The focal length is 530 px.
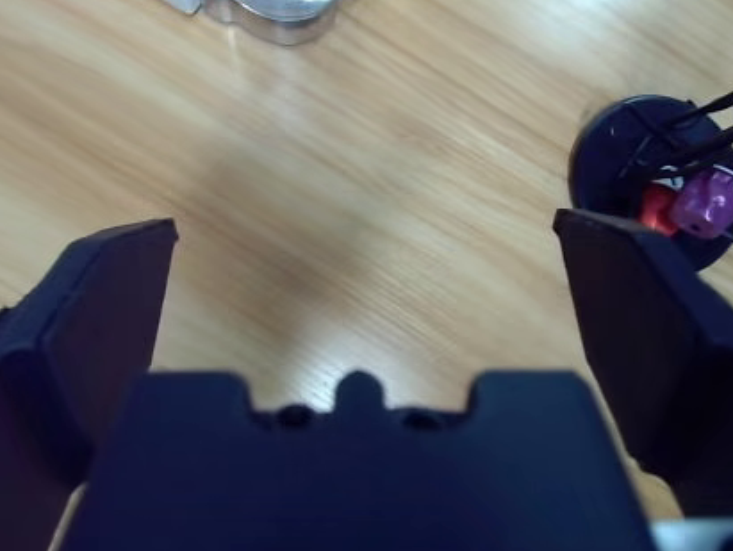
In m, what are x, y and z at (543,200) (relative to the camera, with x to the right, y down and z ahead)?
(0.104, -0.044, 0.313)

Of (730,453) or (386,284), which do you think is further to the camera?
(386,284)

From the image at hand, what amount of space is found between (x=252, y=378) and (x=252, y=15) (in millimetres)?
194

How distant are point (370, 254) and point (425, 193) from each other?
4.8 cm

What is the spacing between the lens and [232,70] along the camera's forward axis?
29.1cm

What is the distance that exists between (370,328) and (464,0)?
0.206 m

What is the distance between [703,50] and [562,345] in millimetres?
216

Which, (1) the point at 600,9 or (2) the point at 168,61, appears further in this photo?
(1) the point at 600,9

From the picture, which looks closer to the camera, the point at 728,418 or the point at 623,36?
the point at 728,418

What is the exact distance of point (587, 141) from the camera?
30.7 centimetres

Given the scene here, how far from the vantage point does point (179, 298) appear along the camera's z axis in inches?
10.94

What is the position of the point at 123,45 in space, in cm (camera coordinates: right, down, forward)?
(-13.3, -12.6, 28.3)

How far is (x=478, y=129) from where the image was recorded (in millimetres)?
310

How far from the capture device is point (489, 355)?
301 mm

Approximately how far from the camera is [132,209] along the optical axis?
0.277m

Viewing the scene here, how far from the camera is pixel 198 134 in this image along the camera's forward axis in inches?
11.23

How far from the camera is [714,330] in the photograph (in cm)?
7.5

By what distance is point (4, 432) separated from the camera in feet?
0.229

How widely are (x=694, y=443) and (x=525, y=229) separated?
0.238 meters

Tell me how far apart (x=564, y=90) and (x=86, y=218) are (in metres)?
0.285

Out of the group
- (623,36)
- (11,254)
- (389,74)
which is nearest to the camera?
(11,254)

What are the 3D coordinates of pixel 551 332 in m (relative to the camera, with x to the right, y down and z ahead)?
(0.106, 0.033, 0.308)

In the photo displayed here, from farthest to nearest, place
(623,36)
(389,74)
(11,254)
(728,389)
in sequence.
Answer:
(623,36), (389,74), (11,254), (728,389)
